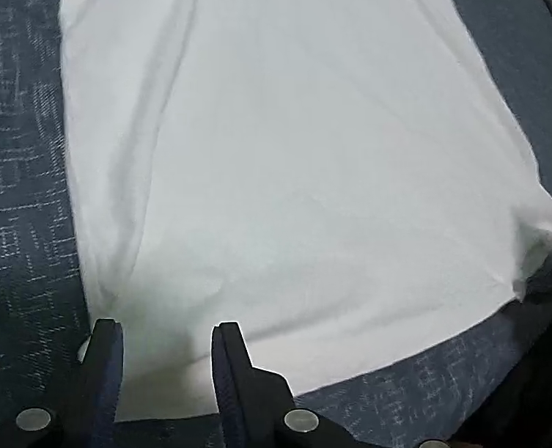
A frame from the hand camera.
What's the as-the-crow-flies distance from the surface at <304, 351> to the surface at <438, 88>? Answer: It comes to 25.5 centimetres.
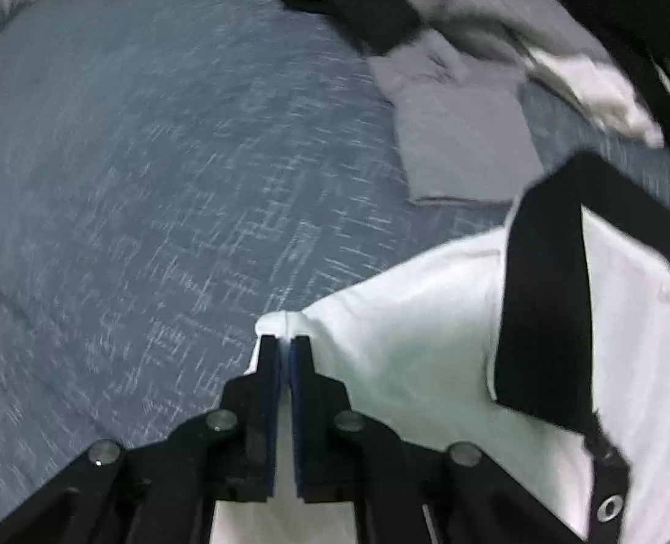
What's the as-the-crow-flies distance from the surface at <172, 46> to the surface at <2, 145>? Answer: It comes to 21.2 centimetres.
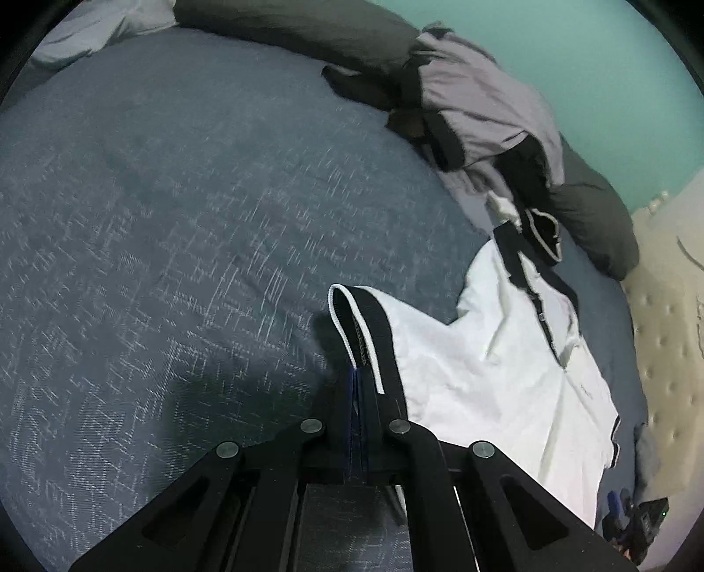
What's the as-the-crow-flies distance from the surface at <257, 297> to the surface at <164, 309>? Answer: It comes to 5.7 centimetres.
